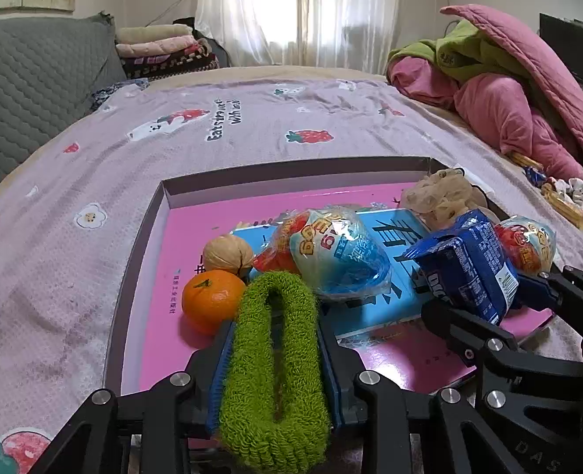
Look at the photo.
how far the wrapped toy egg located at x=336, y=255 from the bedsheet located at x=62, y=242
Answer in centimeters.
24.6

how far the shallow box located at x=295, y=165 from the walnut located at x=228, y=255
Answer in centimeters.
13.8

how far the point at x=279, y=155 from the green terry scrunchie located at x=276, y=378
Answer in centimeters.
30.0

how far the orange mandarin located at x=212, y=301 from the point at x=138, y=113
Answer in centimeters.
59.9

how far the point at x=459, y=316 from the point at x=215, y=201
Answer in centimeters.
22.1

